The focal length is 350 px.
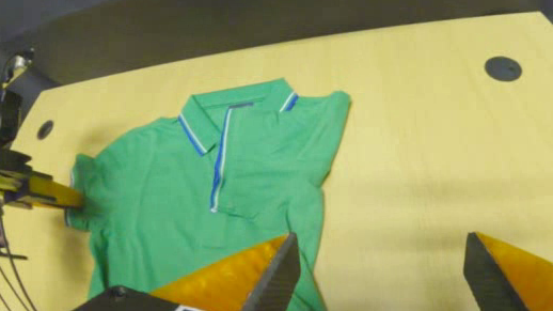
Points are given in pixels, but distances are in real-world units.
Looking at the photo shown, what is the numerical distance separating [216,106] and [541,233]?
1.447ft

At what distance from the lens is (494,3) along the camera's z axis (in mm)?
405

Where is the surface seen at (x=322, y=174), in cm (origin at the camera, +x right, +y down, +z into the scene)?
(4.8, 2.3, 35.9)

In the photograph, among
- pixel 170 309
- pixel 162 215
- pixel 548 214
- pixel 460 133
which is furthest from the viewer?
pixel 162 215

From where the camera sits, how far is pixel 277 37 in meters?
0.533

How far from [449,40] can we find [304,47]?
0.233m

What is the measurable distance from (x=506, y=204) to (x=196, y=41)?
528 mm

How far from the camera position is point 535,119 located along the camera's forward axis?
1.026ft

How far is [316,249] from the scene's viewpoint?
1.029 ft

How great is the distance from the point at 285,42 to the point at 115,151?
0.345m

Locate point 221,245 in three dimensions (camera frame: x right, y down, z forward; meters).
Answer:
(-0.061, 0.104, 0.342)

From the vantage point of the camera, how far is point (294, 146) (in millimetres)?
395

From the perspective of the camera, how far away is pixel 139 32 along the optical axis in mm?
532

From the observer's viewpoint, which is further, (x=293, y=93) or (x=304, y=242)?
(x=293, y=93)

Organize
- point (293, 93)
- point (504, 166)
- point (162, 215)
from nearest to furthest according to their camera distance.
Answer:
point (504, 166) < point (162, 215) < point (293, 93)

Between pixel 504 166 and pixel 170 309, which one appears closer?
pixel 170 309

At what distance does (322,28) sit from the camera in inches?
19.83

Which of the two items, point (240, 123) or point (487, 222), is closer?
point (487, 222)

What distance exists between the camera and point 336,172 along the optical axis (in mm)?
365

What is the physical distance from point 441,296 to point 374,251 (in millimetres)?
78

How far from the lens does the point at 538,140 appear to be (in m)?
0.297

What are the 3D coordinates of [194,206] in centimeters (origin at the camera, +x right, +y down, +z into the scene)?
(-9.7, 6.9, 39.0)

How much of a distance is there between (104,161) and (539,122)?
604mm
